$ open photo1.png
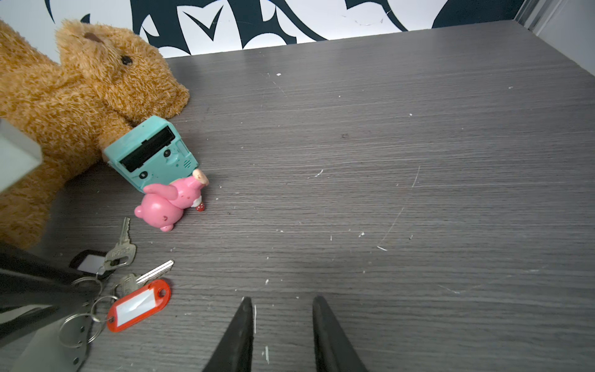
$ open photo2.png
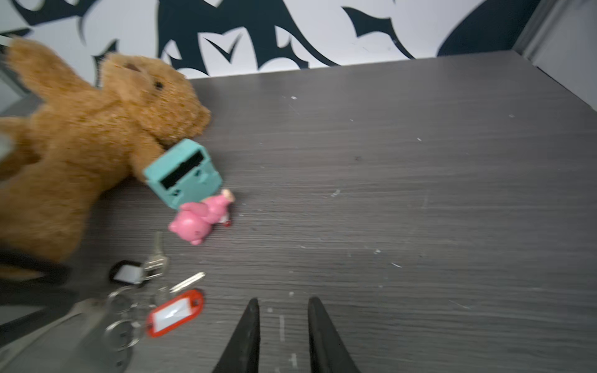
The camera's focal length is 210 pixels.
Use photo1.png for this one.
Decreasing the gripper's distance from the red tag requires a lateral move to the left.
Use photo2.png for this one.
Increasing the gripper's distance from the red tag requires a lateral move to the right.
